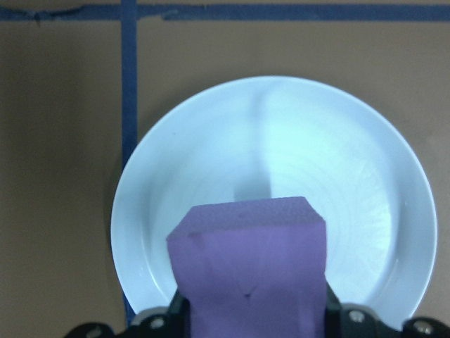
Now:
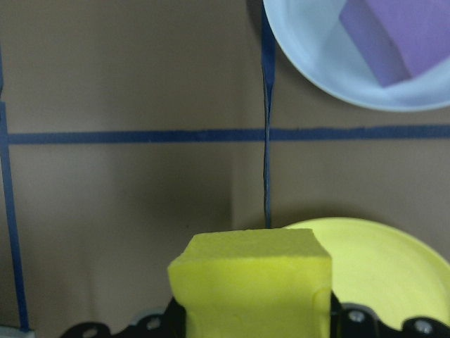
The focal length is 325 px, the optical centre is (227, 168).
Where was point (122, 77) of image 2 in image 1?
out of view
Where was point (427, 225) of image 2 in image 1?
out of view
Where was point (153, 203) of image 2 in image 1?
out of view
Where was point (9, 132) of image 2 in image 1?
out of view
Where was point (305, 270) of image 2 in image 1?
moved
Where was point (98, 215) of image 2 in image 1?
out of view
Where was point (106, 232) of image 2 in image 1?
out of view
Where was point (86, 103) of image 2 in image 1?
out of view
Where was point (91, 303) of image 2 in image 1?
out of view
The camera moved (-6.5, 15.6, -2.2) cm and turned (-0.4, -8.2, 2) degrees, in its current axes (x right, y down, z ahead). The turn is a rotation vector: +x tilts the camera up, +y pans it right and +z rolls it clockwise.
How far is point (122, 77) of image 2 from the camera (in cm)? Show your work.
In image 1: out of view, so can't triangulate
Estimated depth ≈ 26.8 cm
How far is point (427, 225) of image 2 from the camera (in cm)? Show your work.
In image 1: out of view, so can't triangulate
Estimated depth ≈ 23.8 cm
